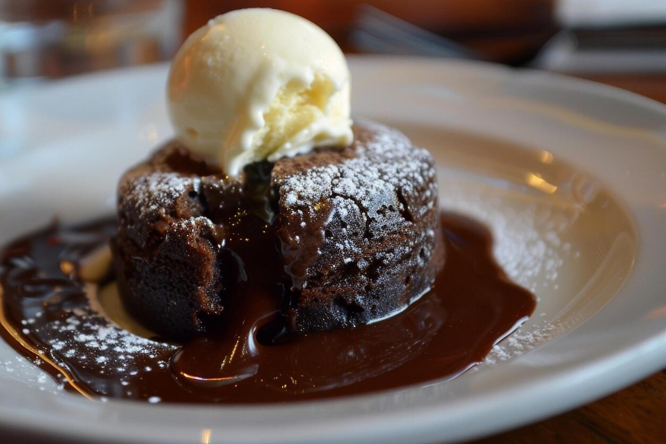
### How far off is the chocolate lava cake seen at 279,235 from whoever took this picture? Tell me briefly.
Its depth is about 0.257 m.

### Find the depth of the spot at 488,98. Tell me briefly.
It's about 0.353 m away.

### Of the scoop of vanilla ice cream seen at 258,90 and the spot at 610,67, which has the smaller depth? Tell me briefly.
Should be the scoop of vanilla ice cream seen at 258,90.

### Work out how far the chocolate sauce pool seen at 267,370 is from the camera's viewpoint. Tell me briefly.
Around 0.245 m.

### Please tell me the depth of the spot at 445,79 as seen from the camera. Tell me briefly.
That's 0.364 m.

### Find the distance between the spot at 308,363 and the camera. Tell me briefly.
0.248 m, roughly.

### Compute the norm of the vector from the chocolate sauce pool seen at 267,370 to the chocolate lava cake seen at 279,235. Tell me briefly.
approx 0.032 m

